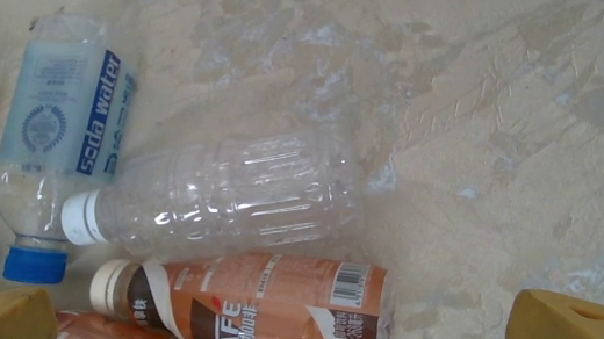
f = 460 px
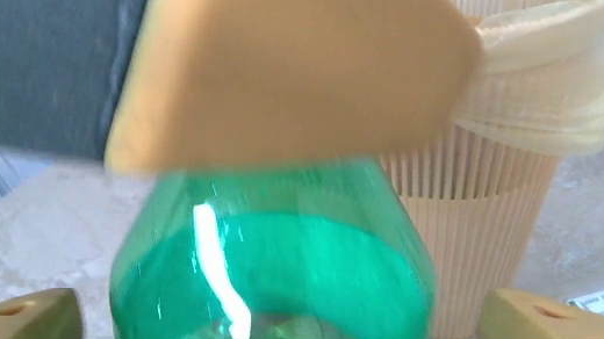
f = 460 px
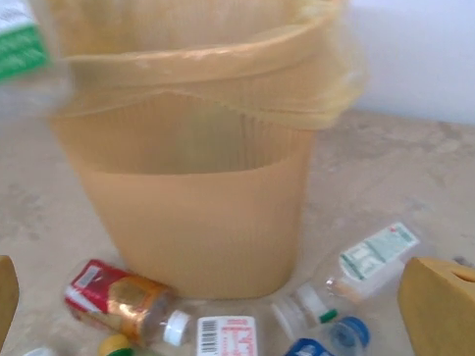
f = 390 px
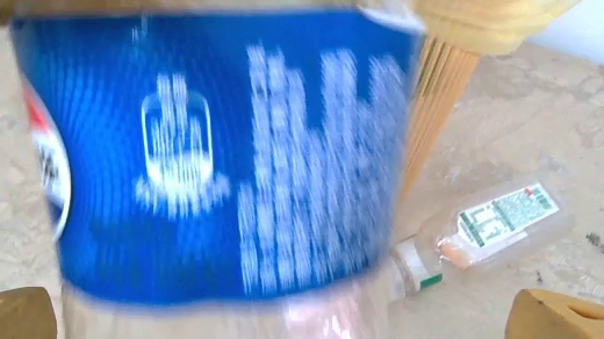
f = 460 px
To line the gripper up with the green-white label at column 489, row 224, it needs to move 16.0 centimetres to the right.
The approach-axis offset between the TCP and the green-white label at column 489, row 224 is 21.9 centimetres.
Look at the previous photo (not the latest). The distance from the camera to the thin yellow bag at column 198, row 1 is 43.2 centimetres.
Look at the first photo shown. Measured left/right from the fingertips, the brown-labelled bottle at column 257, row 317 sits 1.1 centimetres to the left.
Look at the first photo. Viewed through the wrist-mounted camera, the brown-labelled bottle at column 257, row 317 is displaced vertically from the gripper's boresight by 8.8 centimetres down.
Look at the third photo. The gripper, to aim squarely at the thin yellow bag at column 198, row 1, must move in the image up.
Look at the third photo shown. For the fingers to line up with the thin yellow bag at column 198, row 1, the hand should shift 1.2 centimetres to the left.
